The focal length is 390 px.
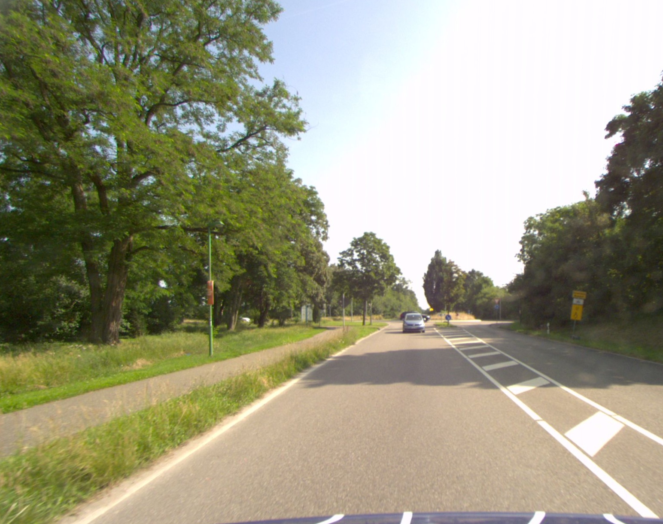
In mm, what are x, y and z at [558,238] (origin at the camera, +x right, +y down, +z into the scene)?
(20054, -2238, 31749)

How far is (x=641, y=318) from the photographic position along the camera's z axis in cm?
2005

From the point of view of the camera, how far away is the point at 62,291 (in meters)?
23.7

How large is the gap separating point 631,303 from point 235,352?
2386 centimetres

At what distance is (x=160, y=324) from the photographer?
30.0 meters

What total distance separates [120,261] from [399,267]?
2835 centimetres

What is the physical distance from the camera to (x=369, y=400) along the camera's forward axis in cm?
733

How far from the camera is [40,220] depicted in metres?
18.9

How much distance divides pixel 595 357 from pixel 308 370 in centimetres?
1037

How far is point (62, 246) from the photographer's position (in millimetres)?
17831

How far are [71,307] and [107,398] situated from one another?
683 inches

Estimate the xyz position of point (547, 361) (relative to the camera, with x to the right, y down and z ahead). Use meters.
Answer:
(7.22, 3.25, 11.60)

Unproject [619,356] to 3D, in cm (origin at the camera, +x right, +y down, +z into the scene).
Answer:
(1108, 350, 1286)

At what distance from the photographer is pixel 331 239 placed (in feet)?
130

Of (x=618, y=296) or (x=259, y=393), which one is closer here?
(x=259, y=393)

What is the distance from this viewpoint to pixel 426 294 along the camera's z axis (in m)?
65.7

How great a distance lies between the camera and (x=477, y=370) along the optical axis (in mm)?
10160

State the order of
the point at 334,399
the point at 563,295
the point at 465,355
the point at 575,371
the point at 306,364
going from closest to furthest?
1. the point at 334,399
2. the point at 575,371
3. the point at 306,364
4. the point at 465,355
5. the point at 563,295

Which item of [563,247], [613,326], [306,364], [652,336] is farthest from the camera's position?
[563,247]

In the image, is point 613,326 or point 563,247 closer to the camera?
point 613,326

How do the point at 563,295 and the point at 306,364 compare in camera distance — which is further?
the point at 563,295

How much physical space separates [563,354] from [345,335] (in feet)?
35.9

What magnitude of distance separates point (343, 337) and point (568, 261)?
19557mm
